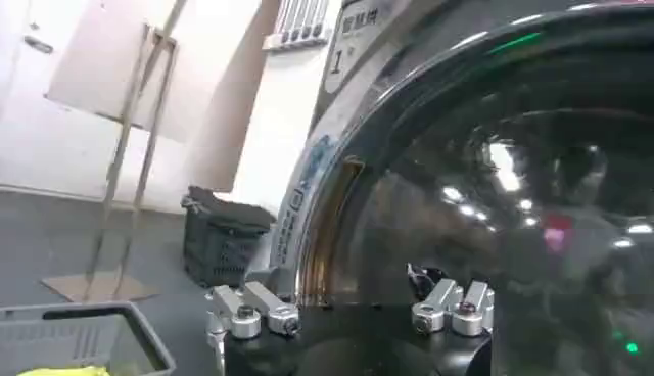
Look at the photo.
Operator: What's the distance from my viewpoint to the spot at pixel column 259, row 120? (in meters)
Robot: 2.015m from the camera.
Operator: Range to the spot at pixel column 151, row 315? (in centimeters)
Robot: 135.4cm.
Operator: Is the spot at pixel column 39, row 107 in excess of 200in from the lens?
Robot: No
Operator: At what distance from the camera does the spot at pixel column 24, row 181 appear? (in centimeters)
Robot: 249.4cm or so.
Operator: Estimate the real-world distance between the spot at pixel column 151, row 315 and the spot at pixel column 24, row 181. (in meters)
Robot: Straight line: 2.041m.
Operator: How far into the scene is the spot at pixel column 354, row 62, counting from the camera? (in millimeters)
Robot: That's 412mm.
